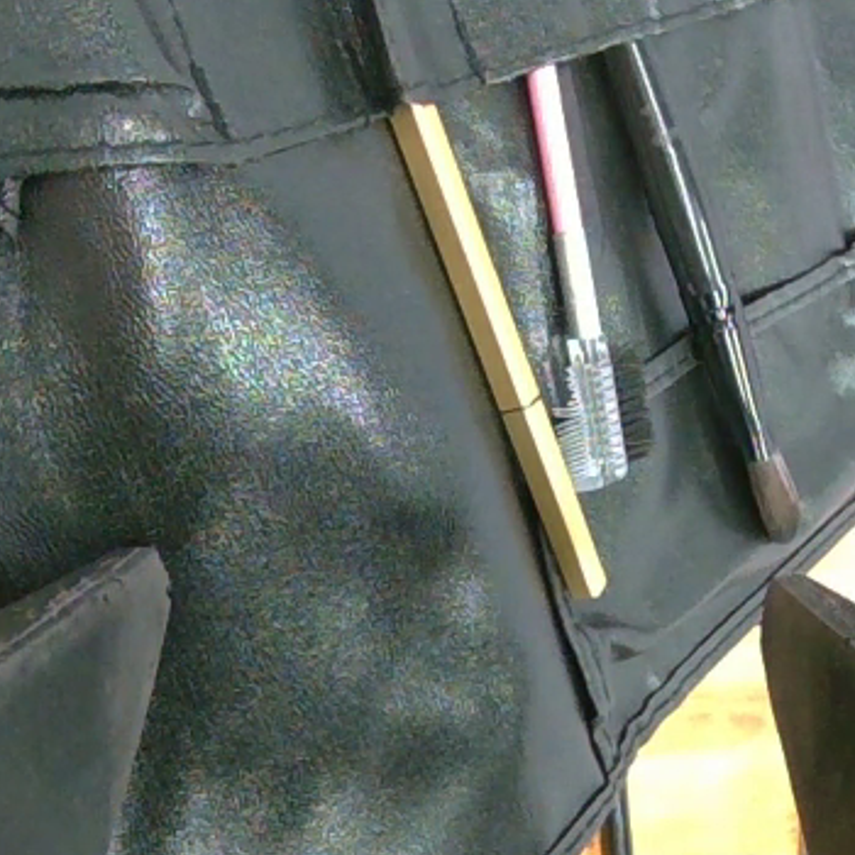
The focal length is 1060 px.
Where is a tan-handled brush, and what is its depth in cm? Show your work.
Pixel: (497, 348)
Edges: (408, 105), (593, 597)
Apparent size = √((593 − 408)² + (597 − 105)²) = 526 px
Real size ≈ 9.4 cm
Depth = focal length × real size ÷ apparent size = 1060 × 9.4 ÷ 526 = 18.9 cm
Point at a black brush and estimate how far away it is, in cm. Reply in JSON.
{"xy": [699, 301], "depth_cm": 22.8}
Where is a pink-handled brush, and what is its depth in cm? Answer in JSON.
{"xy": [565, 252], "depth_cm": 20.3}
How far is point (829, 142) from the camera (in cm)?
26.9
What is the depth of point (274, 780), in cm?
16.5
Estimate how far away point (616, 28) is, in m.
0.210
